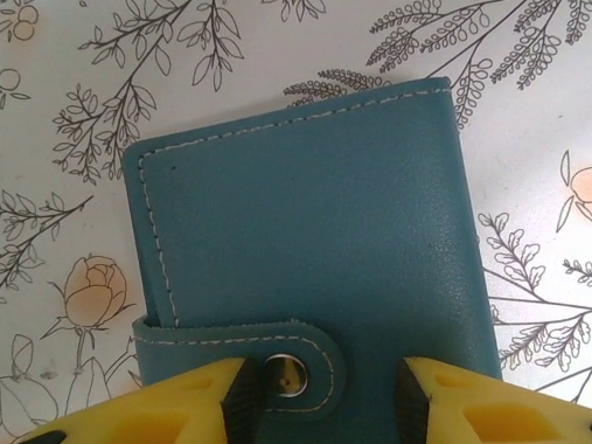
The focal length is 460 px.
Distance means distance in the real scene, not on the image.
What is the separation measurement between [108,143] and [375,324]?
78mm

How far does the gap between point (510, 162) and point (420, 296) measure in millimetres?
43

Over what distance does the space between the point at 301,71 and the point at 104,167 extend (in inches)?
2.15

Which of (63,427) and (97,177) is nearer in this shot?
(63,427)

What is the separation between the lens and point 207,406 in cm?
7.1

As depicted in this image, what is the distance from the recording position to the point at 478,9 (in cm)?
10.6

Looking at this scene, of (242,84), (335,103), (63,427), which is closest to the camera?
(63,427)

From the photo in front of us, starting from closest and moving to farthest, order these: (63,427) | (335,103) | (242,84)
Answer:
(63,427) → (335,103) → (242,84)

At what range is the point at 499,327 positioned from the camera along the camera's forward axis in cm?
11.0

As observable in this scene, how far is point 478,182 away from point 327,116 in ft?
0.143

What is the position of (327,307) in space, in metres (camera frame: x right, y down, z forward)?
(0.007, 0.017, 0.093)

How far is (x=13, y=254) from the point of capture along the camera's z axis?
11.9cm

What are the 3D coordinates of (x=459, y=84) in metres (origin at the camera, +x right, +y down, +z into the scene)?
(0.040, -0.033, 0.108)

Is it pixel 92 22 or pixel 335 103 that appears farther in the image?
pixel 92 22

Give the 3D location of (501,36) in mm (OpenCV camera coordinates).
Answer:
(50, -45, 106)

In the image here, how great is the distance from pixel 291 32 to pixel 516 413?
0.093m

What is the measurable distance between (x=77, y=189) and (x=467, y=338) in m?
0.099

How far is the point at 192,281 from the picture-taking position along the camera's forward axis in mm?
97

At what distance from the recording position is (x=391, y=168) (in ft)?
0.294

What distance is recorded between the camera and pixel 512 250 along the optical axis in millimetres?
109

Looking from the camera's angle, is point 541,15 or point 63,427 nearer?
point 63,427

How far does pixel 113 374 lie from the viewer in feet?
0.389

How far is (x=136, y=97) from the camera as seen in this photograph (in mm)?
114
